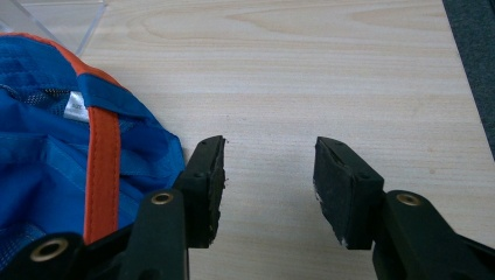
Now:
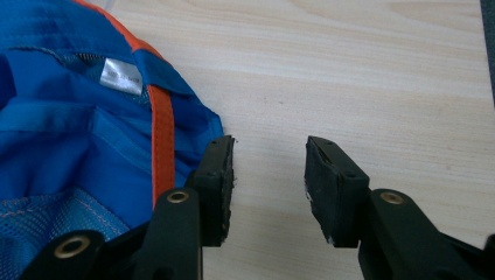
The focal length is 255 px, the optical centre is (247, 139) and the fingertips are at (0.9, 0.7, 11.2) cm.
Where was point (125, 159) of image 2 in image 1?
[78, 188]
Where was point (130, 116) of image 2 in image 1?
[82, 142]
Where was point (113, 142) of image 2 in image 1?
[66, 172]
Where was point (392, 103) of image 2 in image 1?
[362, 108]
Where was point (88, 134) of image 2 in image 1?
[41, 165]
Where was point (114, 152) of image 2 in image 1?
[68, 181]
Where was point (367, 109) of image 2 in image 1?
[335, 116]
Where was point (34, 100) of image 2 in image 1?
out of view
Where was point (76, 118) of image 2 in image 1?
[25, 148]
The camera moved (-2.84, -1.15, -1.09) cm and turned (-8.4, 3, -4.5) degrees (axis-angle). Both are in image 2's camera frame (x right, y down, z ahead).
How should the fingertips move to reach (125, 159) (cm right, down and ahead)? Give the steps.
Same point in image 1: (78, 188)
Lens distortion: small
Without the rotation = (78, 188) rotated by (8.4, -3, 4.5) degrees = (59, 137)
Shift in x = 59 - 125 = -66 px
Pixels from centre = 59 - 247 = -188 px
Depth = (focal length * move right - pixels from centre * move ahead) / shift = (255 * (-2.84) - (-188) * (-1.09)) / (-66) = (-724.2 - 204.92) / (-66) = -929.12 / (-66) = 14.1 cm
Right of the camera = (x - centre x) * depth / focal length = (125 - 247) * 14.1 / 255 = -6.7 cm
Down from the camera = (y - centre y) * depth / focal length = (159 - 139) * 14.1 / 255 = 1.1 cm
Offset = (right, down, depth) - fingertips = (-6.7, 1.1, 14.1) - (0.9, 0.7, 11.2) = (-7.6, 0.4, 2.9) cm
Between the fingers? no
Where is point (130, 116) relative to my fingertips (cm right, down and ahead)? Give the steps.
Same point in image 1: (82, 142)
Lens distortion: small
Without the rotation = (82, 142) rotated by (8.4, -3, 4.5) degrees = (62, 90)
Shift in x = 62 - 130 = -68 px
Pixels from centre = 62 - 247 = -185 px
Depth = (focal length * move right - pixels from centre * move ahead) / shift = (255 * (-2.84) - (-185) * (-1.09)) / (-68) = (-724.2 - 201.65) / (-68) = -925.85 / (-68) = 13.6 cm
Right of the camera = (x - centre x) * depth / focal length = (130 - 247) * 13.6 / 255 = -6.2 cm
Down from the camera = (y - centre y) * depth / focal length = (116 - 139) * 13.6 / 255 = -1.2 cm
Offset = (right, down, depth) - fingertips = (-6.2, -1.2, 13.6) - (0.9, 0.7, 11.2) = (-7.1, -1.9, 2.4) cm
Between the fingers? no
